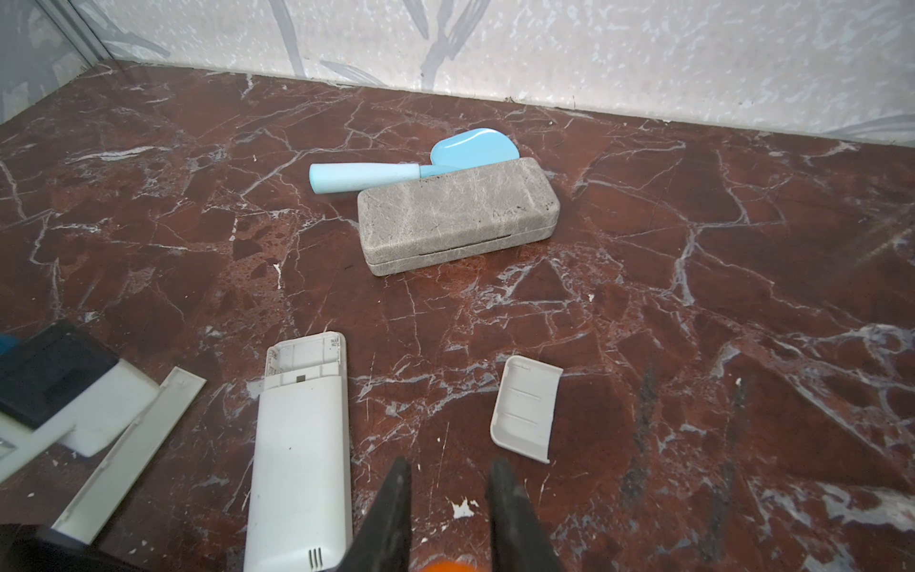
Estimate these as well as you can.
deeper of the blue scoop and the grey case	The blue scoop.
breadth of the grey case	0.070 metres.
